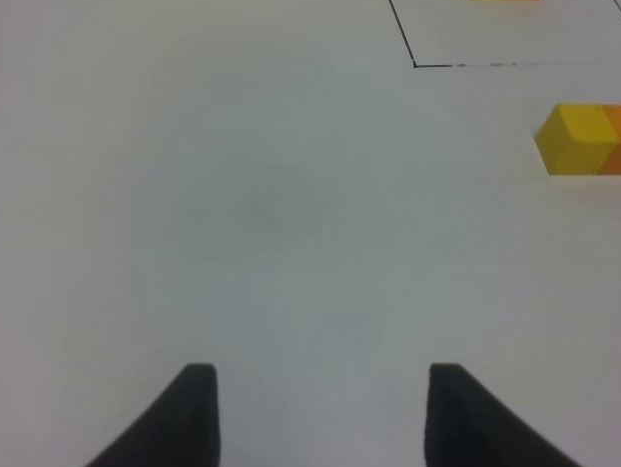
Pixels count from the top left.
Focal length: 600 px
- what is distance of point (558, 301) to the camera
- 0.409 m.
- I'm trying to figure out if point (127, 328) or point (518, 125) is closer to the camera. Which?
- Point (127, 328).
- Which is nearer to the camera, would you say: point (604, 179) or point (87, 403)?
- Point (87, 403).
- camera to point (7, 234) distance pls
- 0.399 m.
